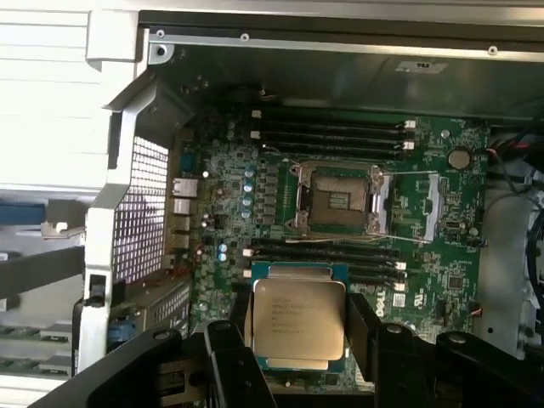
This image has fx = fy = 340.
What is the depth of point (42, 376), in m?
0.35
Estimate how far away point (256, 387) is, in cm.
7.1
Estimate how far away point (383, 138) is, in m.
0.34
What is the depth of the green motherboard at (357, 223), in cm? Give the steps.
Actual size ~ 30.4 cm
Opposite edges: (175, 214), (480, 230)
Size in the image = sqrt((480 - 175)**2 + (230 - 214)**2) = 305 px
Distance from the camera = focal length * actual size / size in the image = 340 * 30.4 / 305 = 33.9 cm
